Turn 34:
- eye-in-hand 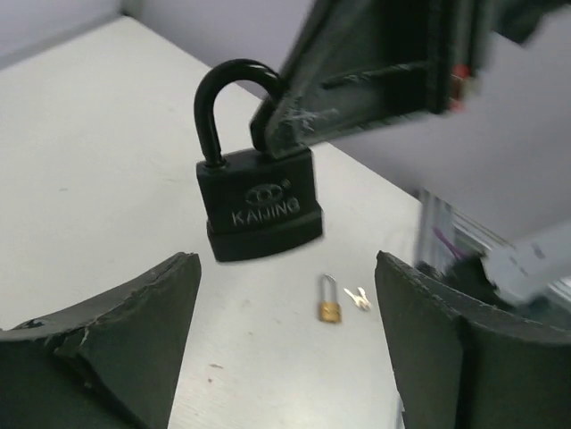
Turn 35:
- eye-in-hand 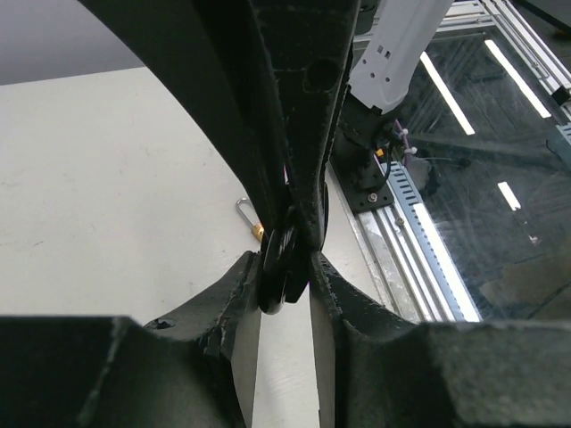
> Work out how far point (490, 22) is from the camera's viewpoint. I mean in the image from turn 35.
761 mm
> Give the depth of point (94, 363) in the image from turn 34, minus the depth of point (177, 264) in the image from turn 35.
-388 mm
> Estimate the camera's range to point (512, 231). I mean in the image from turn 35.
538 mm
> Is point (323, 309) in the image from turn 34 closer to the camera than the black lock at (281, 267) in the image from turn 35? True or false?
False
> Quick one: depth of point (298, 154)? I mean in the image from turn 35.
100 mm
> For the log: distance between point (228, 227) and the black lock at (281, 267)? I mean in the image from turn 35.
376 mm
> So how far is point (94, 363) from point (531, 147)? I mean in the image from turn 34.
762 mm
